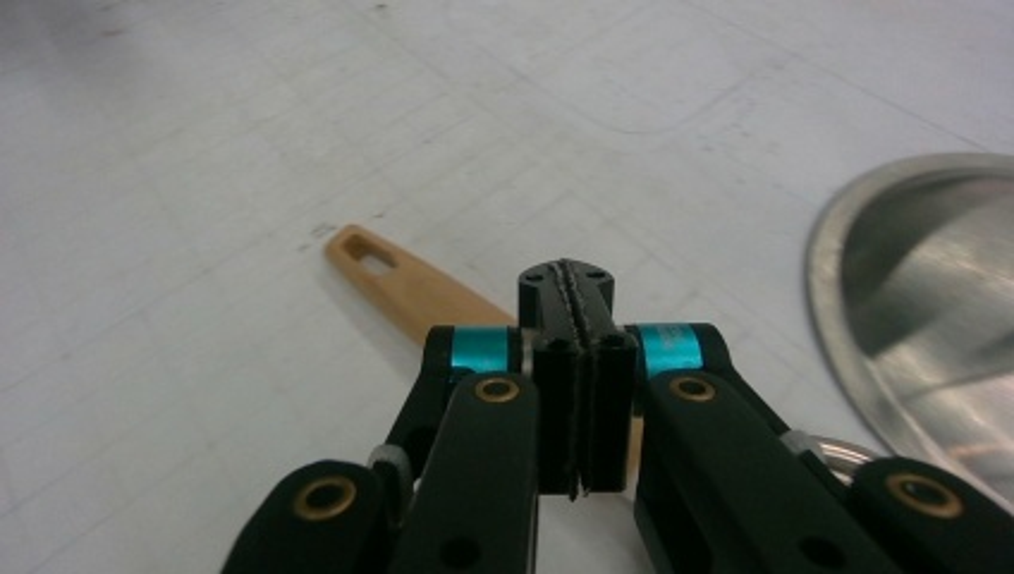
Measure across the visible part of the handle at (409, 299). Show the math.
Actual size ≈ 2.3 cm
Endpoints: (394, 325), (431, 266)
Apparent size = √((431 − 394)² + (325 − 266)²) = 70 px
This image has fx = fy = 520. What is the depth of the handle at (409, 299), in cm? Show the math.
Distance = focal length × actual size / apparent size = 520 × 2.3 / 70 = 17.1 cm
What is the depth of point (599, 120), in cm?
21.5
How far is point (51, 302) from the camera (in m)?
0.177
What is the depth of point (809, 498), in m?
0.050
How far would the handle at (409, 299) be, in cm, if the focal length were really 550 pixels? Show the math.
Distance = focal length × actual size / apparent size = 550 × 2.3 / 70 = 18.1 cm
